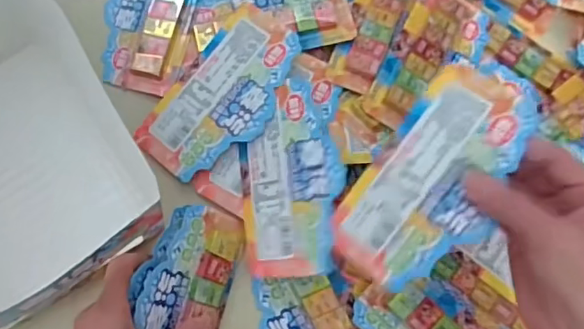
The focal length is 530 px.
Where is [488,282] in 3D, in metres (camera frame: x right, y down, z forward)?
(0.138, 0.086, 0.442)

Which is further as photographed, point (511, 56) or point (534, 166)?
point (511, 56)

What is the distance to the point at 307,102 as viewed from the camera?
41.3 cm

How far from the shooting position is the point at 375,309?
0.430m

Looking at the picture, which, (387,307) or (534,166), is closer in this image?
(534,166)

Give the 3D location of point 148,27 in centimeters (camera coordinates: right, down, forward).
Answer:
(-12.4, -11.8, 43.8)

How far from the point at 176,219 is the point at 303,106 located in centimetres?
12.8

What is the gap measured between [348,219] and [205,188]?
0.112m

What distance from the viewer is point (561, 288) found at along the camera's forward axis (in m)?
0.326

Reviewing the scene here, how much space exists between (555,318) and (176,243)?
224 mm

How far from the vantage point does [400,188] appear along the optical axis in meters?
0.378

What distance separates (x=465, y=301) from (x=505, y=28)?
0.242 meters

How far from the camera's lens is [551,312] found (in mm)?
334

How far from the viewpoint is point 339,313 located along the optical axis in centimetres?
42.4

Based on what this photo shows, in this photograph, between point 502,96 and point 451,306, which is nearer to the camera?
point 502,96

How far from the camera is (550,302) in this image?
333mm

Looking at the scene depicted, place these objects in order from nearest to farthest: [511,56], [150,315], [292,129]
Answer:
[150,315], [292,129], [511,56]

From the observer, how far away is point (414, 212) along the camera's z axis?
0.376m

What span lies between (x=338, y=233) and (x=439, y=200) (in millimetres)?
68

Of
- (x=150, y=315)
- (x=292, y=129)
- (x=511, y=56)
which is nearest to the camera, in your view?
(x=150, y=315)

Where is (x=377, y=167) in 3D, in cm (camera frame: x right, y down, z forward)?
(5.4, 0.1, 38.5)

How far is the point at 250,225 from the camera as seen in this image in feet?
1.357

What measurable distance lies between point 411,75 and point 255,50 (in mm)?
125
